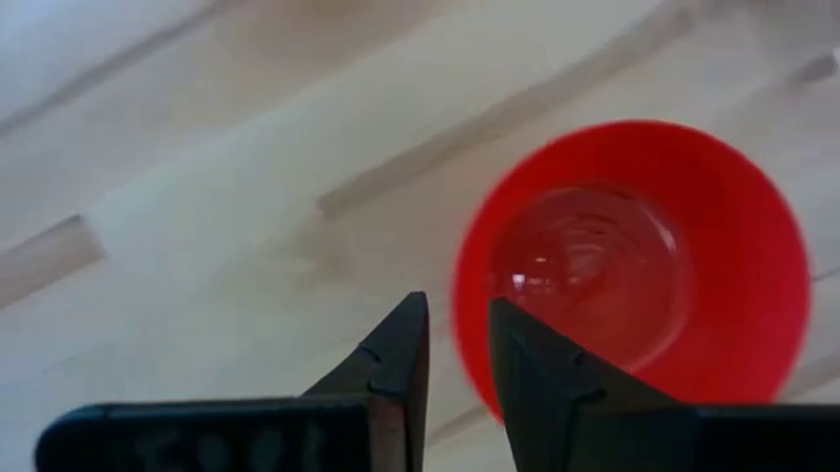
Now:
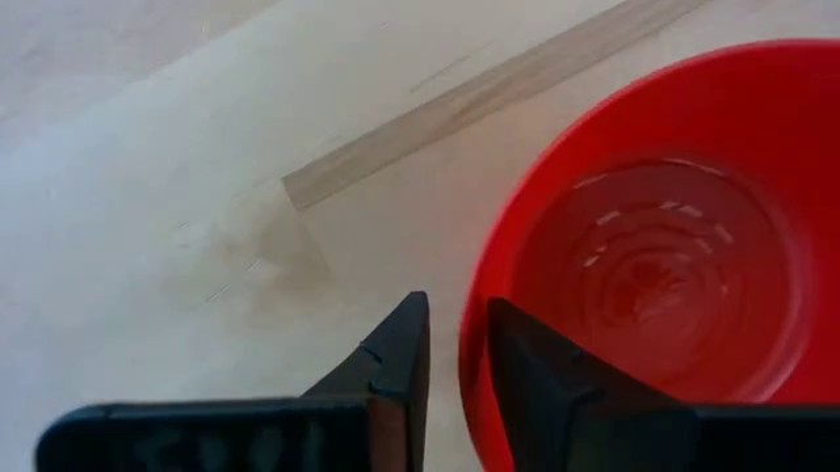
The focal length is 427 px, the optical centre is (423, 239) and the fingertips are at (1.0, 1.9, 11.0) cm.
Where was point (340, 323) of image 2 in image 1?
[350, 309]
